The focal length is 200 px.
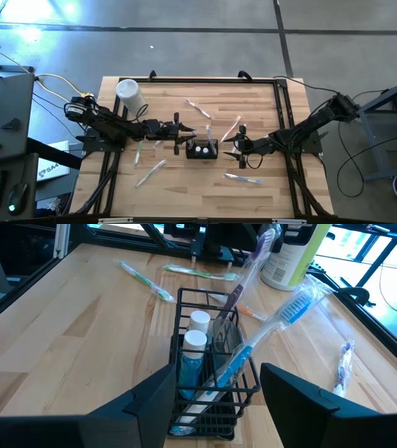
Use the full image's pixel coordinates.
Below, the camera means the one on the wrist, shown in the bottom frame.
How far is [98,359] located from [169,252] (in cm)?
40.8

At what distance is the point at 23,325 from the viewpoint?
0.999ft

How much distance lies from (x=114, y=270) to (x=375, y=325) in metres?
0.624

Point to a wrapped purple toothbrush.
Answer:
[243, 275]

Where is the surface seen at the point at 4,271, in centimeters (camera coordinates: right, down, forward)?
(-104.0, -33.7, 104.8)

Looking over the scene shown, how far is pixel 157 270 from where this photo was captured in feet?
1.668

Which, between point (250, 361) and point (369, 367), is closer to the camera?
point (250, 361)

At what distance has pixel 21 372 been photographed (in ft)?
0.818

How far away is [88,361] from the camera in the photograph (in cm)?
27.9

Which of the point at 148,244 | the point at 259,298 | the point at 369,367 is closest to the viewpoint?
the point at 369,367

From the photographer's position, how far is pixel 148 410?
2.56 inches

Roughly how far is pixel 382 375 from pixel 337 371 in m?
0.093

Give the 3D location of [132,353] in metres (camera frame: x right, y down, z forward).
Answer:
(-0.105, 0.026, 0.305)

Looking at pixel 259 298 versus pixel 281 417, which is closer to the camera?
pixel 281 417

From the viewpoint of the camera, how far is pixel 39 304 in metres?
0.343

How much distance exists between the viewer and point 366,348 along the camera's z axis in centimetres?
41.9

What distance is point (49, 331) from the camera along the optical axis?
30.5cm

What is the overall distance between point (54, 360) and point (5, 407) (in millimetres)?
70

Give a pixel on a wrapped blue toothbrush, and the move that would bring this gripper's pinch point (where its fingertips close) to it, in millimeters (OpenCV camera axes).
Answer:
(273, 323), offset (49, -29, 59)
